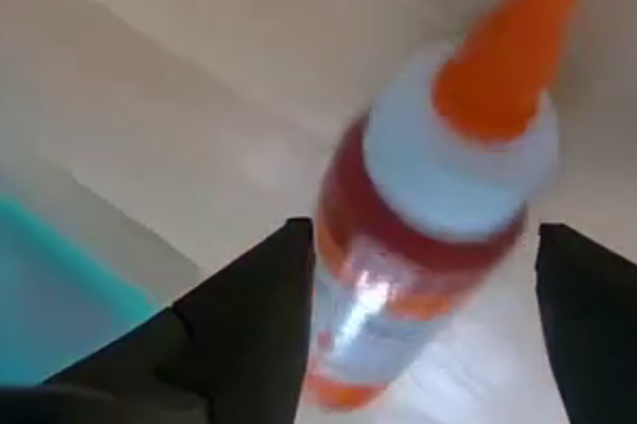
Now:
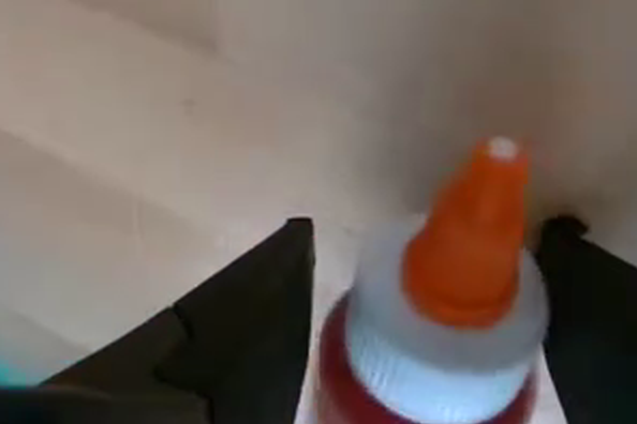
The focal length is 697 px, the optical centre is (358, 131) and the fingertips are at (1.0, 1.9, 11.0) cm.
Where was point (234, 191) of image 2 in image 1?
[279, 66]
